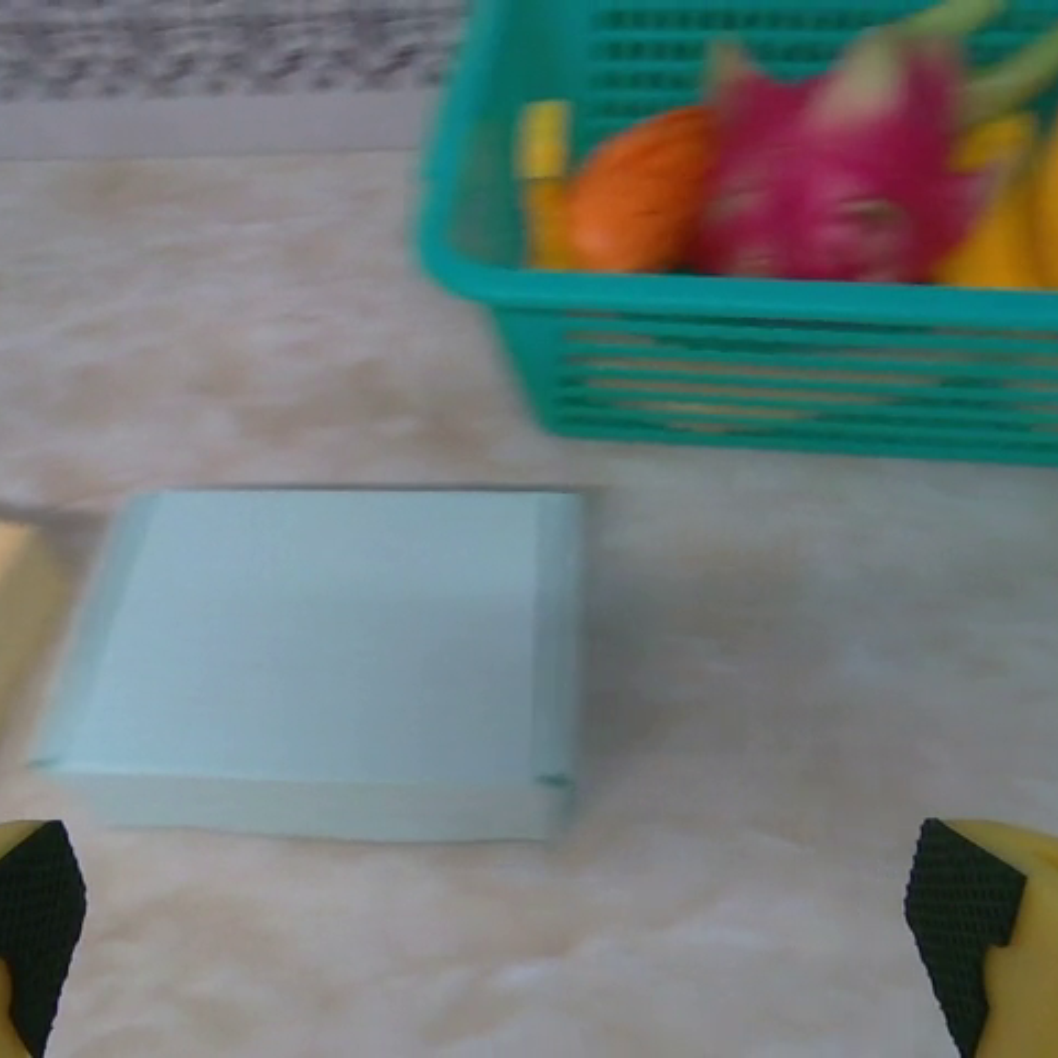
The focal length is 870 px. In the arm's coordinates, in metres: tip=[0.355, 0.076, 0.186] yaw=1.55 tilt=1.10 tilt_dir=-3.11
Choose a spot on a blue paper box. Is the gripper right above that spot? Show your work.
Blue paper box: at (316, 653)
Going straight down, the gripper lands at: (548, 1057)
Gap right in the picture: about -0.064 m
Gap up in the picture: about 0.101 m
Picture right, in the arm's axes = (cos(yaw), sin(yaw)) = (cos(1.55), sin(1.55)) = (0.021, 1.000)
Picture up, in the arm's axes = (-sin(yaw), cos(yaw)) = (-1.000, 0.021)
Move = gap right * picture right + gap up * picture up = -0.064 * (0.021, 1.000) + 0.101 * (-1.000, 0.021) = (-0.102, -0.062) m
Goal = tip + move = (0.355, 0.076) + (-0.102, -0.062) = (0.253, 0.014) m
Distance to move = sqrt((-0.102)^2 + (-0.062)^2) = 0.119 m
Lined up (within 0.02 m)? 0.119 >= 0.02, so no
